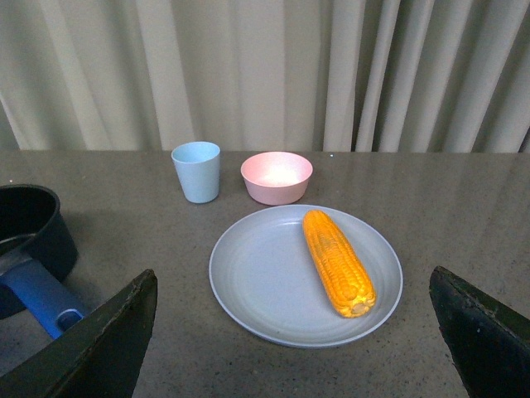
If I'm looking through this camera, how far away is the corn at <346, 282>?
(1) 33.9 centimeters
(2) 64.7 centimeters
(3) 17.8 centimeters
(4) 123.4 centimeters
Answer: (1)
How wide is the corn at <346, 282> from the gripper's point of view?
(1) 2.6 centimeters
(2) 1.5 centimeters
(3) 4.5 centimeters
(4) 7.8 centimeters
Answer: (3)
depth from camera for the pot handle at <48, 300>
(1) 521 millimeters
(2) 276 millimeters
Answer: (2)
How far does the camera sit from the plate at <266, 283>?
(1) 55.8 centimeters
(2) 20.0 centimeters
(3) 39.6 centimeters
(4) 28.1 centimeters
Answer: (3)
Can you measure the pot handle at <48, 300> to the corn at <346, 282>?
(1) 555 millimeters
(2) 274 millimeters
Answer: (2)
